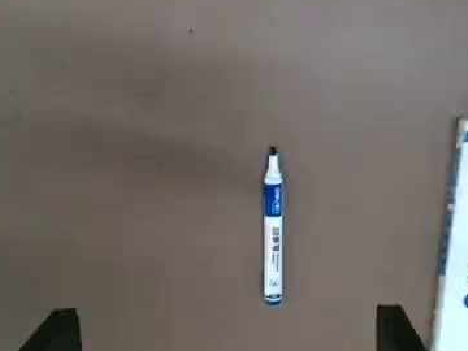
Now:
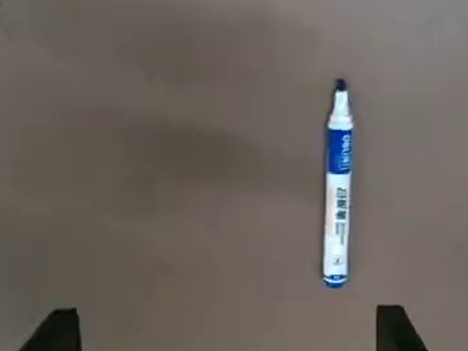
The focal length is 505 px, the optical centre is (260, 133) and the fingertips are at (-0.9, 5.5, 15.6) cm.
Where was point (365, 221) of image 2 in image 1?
[293, 252]
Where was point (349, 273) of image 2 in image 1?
[283, 293]
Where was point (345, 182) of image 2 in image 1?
[278, 223]
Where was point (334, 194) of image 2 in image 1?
[270, 232]
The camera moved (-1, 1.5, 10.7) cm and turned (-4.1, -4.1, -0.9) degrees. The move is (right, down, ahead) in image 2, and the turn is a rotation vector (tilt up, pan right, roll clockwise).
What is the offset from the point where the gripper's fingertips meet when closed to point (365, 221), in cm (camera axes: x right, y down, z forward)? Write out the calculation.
Match in image 1: (293, 252)
Lens distortion: small
Corrected for the turn = (293, 252) rotated by (4.1, 4.1, 0.9) degrees = (327, 216)
Disparity in x = 327 − 365 = -38 px
Pixels from centre = 327 − 260 = 67 px
Depth = (focal length × move right − pixels from centre × move ahead) ÷ disparity = (505 × (-1) − 67 × 10.7) ÷ (-38) = (-505 − 716.9) ÷ (-38) = -1221.9 ÷ (-38) = 32.2 cm
Right of the camera = (x − centre x) × depth ÷ focal length = (365 − 260) × 32.2 ÷ 505 = 6.7 cm
Down from the camera = (y − centre y) × depth ÷ focal length = (221 − 133) × 32.2 ÷ 505 = 5.6 cm
Offset = (right, down, depth) − fingertips = (6.7, 5.6, 32.2) − (-0.9, 5.5, 15.6) = (7.6, 0.1, 16.6) cm
Would closing now pinch that exact spot? no
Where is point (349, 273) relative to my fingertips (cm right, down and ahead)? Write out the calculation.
Match in image 1: (283, 293)
Lens distortion: small
Corrected for the turn = (283, 293) rotated by (4.1, 4.1, 0.9) degrees = (316, 255)
Disparity in x = 316 − 349 = -33 px
Pixels from centre = 316 − 260 = 56 px
Depth = (focal length × move right − pixels from centre × move ahead) ÷ disparity = (505 × (-1) − 56 × 10.7) ÷ (-33) = (-505 − 599.2) ÷ (-33) = -1104.2 ÷ (-33) = 33.5 cm
Right of the camera = (x − centre x) × depth ÷ focal length = (349 − 260) × 33.5 ÷ 505 = 5.9 cm
Down from the camera = (y − centre y) × depth ÷ focal length = (273 − 133) × 33.5 ÷ 505 = 9.3 cm
Offset = (right, down, depth) − fingertips = (5.9, 9.3, 33.5) − (-0.9, 5.5, 15.6) = (6.8, 3.8, 17.9) cm
Would closing now pinch that exact spot? no
